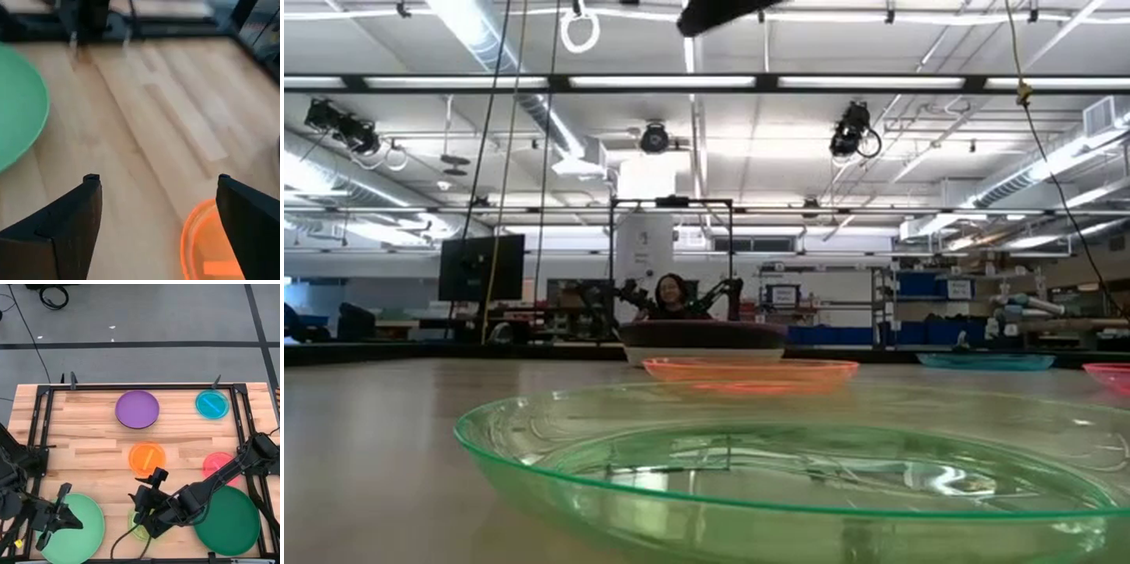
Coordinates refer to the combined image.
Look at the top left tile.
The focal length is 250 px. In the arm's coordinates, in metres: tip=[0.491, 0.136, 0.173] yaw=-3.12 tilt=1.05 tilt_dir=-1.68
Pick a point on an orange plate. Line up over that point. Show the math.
Orange plate: pixel (203, 241)
Spot straight below the gripper: (107, 276)
Offset right in the image ≈ 0.113 m
Offset up in the image ≈ 0.043 m
Image right, in the arm's axes = (cos(yaw), sin(yaw)) = (cos(-3.12), sin(-3.12)) = (-1.000, -0.022)
Image up, in the arm's axes = (-sin(yaw), cos(yaw)) = (0.022, -1.000)
Move = offset right × image right + offset up × image up = 0.113 × (-1.000, -0.022) + 0.043 × (0.022, -1.000) = (-0.112, -0.045) m
New position = tip + move = (0.491, 0.136) + (-0.112, -0.045) = (0.379, 0.091) m
Distance to move = √((-0.112)² + (-0.045)²) = 0.121 m
Lined up already (within 0.02 m)? 0.121 ≥ 0.02, so no
